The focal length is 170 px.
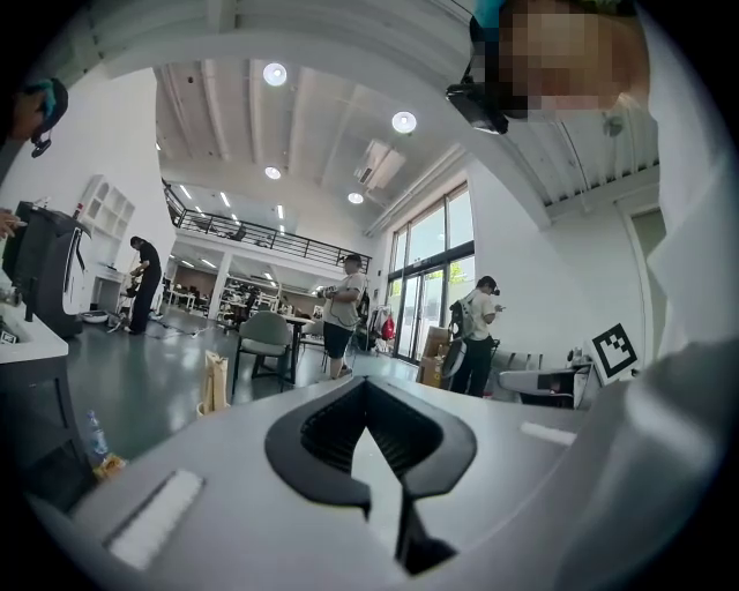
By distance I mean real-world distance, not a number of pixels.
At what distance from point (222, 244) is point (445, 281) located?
695.1 centimetres

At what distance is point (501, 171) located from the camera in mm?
1202

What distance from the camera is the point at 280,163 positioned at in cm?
546.6

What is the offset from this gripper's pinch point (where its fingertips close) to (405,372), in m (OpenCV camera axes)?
(0.859, 1.608, 3.219)

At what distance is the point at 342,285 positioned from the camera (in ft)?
6.312

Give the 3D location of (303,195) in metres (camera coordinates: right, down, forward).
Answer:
(-2.455, -3.908, 6.378)

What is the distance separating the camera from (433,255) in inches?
165.27

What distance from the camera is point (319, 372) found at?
7.912ft

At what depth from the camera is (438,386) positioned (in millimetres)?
2085

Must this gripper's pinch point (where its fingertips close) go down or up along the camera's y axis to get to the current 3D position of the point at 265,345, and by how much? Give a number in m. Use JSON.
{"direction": "down", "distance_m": 0.471}

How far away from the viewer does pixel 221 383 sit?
0.321 m

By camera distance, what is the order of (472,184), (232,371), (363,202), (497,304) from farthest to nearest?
(363,202) → (472,184) → (497,304) → (232,371)

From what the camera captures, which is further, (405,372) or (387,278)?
(387,278)

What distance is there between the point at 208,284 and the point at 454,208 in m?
9.238

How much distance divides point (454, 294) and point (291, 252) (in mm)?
5713

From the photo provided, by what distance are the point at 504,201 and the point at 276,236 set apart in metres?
6.919

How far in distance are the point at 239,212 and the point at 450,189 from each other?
29.541 ft

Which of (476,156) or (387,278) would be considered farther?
(387,278)

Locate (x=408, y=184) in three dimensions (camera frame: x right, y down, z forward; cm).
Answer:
(149.6, -360.1, 520.7)

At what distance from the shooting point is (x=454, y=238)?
12.308 feet

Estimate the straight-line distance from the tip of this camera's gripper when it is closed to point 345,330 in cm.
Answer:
184.2

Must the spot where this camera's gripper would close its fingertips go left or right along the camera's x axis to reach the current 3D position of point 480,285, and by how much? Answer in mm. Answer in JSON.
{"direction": "right", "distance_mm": 1421}

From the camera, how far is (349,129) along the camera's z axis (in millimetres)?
3958

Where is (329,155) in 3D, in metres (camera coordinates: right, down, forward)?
(-1.147, -4.639, 4.990)

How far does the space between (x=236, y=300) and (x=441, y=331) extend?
6.091 meters

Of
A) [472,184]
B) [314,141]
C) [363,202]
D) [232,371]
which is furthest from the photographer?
[363,202]

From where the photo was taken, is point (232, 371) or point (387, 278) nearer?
point (232, 371)
